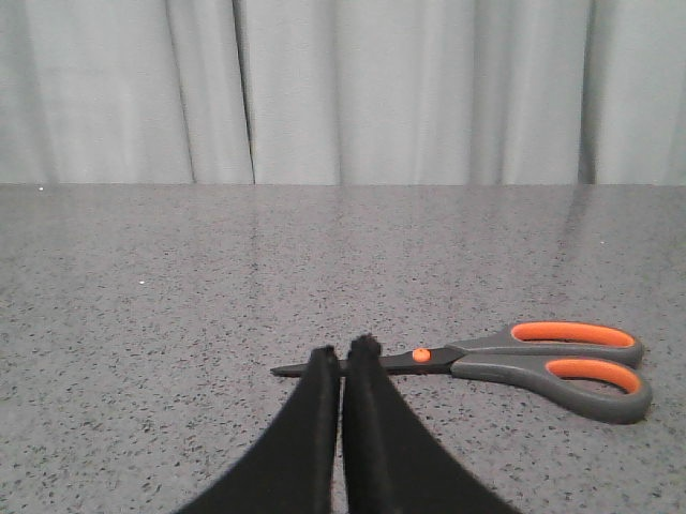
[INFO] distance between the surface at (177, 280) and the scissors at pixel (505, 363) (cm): 24.1
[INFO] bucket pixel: Bucket not found
